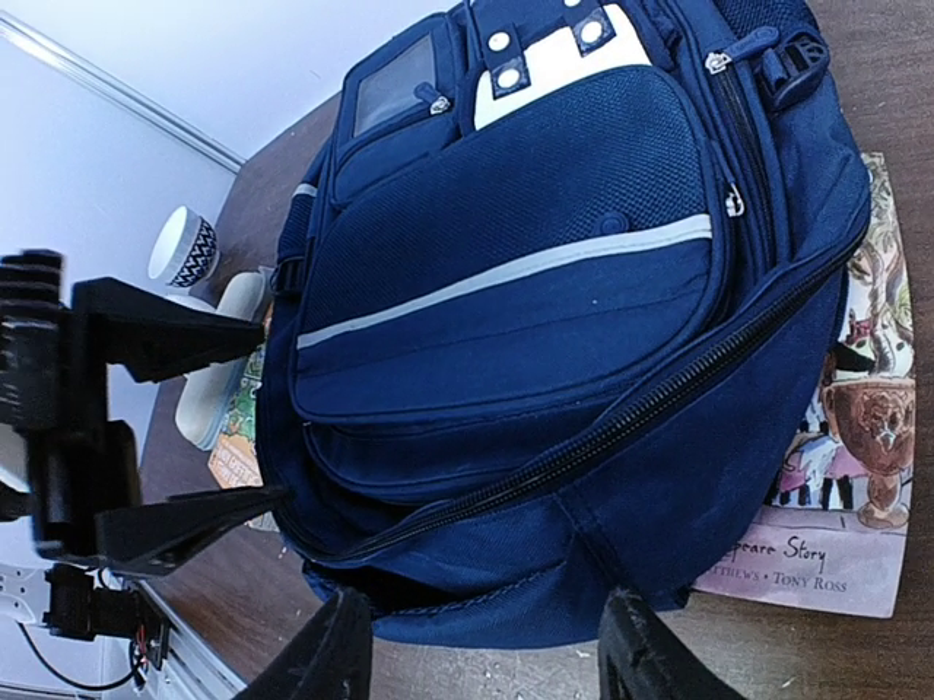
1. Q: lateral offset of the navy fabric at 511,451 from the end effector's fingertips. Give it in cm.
Right 1.2 centimetres
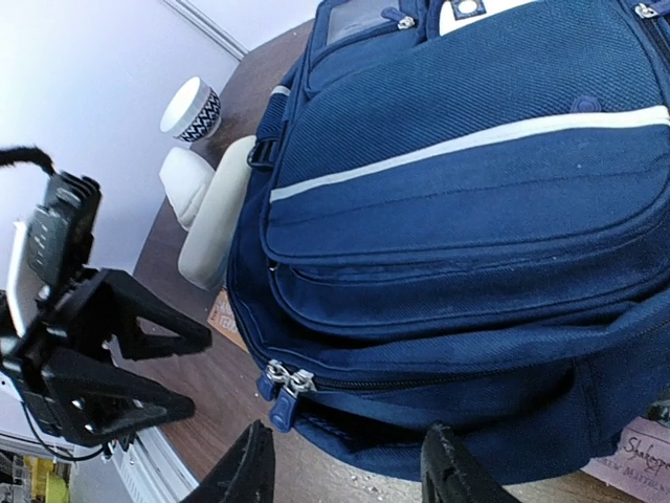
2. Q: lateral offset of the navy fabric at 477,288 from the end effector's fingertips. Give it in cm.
Right 5.6 centimetres
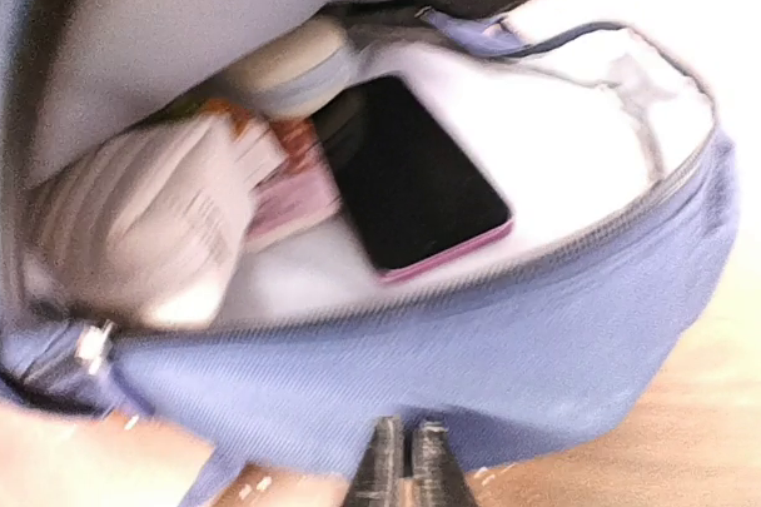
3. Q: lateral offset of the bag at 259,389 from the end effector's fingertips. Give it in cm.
Left 3.8 centimetres
